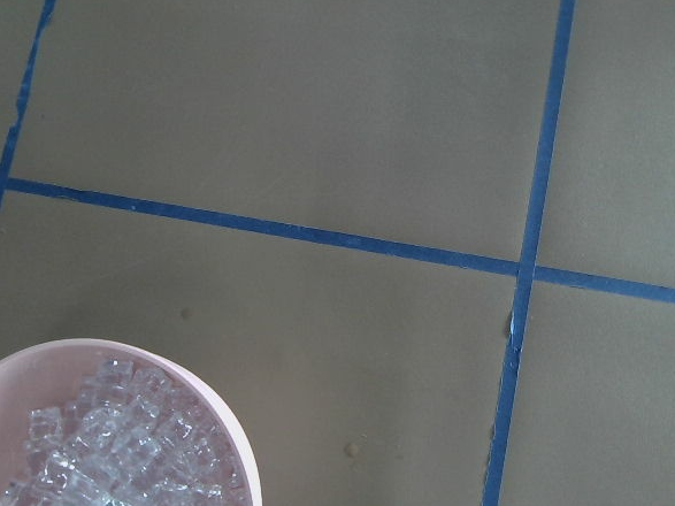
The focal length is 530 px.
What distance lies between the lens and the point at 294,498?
14.31 inches

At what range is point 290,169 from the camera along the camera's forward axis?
0.396 m

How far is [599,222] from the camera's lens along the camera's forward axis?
0.364 metres

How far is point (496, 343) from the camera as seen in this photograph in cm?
36.2

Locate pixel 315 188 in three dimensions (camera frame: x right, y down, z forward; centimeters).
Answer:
(-1.6, -4.8, 39.2)

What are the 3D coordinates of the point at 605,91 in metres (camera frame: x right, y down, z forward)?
(0.191, -0.115, 0.376)

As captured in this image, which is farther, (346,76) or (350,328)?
(346,76)

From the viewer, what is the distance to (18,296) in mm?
409

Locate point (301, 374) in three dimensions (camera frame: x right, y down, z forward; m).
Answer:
(-0.025, 0.086, 0.375)

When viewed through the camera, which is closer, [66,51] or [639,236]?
[639,236]

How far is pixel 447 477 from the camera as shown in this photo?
353mm

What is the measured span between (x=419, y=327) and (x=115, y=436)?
20.9cm

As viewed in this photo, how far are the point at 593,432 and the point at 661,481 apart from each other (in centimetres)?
5.1

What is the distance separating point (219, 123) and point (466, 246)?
0.207 m

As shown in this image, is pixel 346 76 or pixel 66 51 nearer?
pixel 346 76

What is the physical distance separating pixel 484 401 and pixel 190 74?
327mm

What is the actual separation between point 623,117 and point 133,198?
363 mm

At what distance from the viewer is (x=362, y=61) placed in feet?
1.316

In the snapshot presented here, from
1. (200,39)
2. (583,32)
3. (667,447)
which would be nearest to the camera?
(667,447)

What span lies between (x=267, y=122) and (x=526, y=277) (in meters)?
0.220

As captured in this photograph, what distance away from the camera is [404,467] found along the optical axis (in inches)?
14.09

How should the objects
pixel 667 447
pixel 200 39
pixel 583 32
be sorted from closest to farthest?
pixel 667 447, pixel 583 32, pixel 200 39

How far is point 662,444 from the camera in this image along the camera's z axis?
1.116 feet
